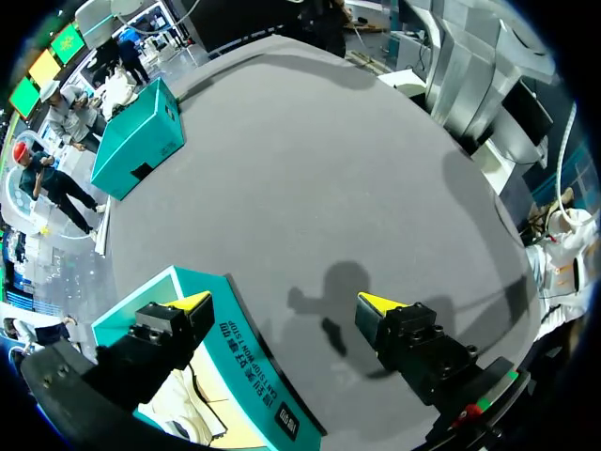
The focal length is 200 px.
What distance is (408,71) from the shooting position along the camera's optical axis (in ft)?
2.482

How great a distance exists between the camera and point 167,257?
1.197 ft

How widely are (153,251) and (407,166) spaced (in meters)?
0.586

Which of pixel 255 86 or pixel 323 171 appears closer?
pixel 323 171

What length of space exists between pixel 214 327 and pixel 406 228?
33.2 cm

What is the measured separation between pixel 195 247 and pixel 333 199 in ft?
0.923

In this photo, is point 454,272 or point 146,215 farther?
point 146,215

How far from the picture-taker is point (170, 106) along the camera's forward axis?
18.47 inches

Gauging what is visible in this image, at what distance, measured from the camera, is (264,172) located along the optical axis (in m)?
0.390

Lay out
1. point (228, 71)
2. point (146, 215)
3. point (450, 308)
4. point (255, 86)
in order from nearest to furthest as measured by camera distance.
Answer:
point (450, 308), point (146, 215), point (255, 86), point (228, 71)

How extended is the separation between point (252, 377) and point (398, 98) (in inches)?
26.92

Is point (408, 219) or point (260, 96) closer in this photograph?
point (408, 219)

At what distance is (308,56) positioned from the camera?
21.38 inches

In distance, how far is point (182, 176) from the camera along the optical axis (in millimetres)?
430

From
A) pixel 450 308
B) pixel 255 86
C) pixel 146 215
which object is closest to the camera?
pixel 450 308

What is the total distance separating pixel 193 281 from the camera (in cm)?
22.9

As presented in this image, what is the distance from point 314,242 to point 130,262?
46.9 centimetres

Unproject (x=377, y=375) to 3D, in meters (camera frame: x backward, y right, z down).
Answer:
(-0.238, 0.137, 0.250)

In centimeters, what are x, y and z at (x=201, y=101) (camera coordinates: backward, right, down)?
(-53.8, -32.2, -42.7)

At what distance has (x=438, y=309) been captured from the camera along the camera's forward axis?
25.4 centimetres

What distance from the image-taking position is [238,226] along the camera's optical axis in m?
0.360

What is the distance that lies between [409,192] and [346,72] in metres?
0.446

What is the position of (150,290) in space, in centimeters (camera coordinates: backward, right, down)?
(-20.5, -19.3, 8.8)
